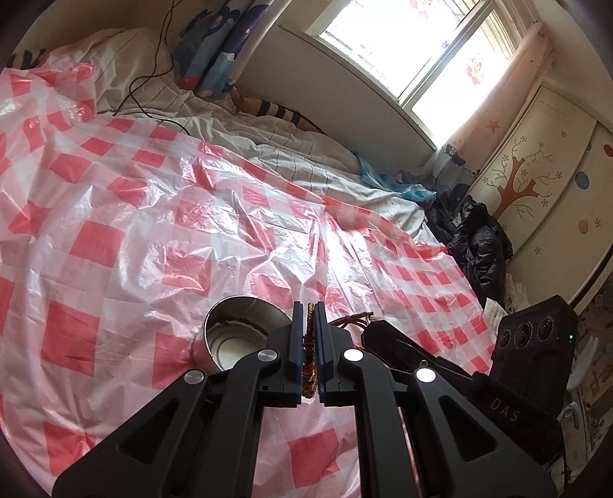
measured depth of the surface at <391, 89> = 105.7 cm
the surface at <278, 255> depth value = 36.6 cm
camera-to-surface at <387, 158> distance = 116.5 cm
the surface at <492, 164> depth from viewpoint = 130.1 cm
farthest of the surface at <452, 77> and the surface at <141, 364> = The surface at <452, 77>
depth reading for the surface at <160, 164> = 33.3 cm
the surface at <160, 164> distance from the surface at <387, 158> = 114.0 cm
